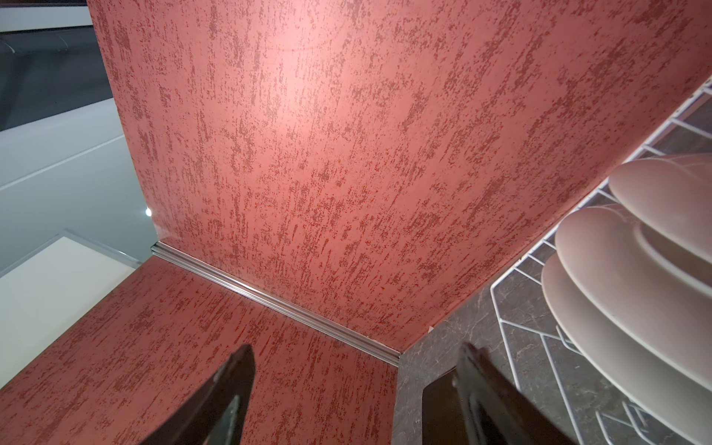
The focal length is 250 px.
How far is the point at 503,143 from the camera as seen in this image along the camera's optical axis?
1.379ft

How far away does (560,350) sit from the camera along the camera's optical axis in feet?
1.18

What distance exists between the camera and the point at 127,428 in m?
0.59

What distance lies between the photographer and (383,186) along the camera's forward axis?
1.705 ft

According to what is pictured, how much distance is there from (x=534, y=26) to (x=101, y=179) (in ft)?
7.74

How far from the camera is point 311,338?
872 millimetres

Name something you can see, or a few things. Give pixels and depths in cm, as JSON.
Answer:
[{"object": "dish rack", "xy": [531, 293], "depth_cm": 44.7}]

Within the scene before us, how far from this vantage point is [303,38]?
1.310ft

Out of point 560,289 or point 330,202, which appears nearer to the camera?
point 560,289

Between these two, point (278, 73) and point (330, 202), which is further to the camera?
point (330, 202)

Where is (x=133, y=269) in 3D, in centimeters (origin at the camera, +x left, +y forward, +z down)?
(73.1, 83.8, 16.5)

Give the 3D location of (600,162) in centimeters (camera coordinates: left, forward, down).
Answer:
(-40.1, 40.2, -8.2)

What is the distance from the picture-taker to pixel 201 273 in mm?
883

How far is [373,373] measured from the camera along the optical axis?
862mm

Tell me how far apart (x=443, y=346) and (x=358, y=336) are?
1.143 feet

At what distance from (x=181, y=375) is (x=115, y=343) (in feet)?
0.66

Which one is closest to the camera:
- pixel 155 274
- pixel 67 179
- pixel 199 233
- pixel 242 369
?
pixel 242 369

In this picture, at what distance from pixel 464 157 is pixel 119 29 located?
67.2 cm
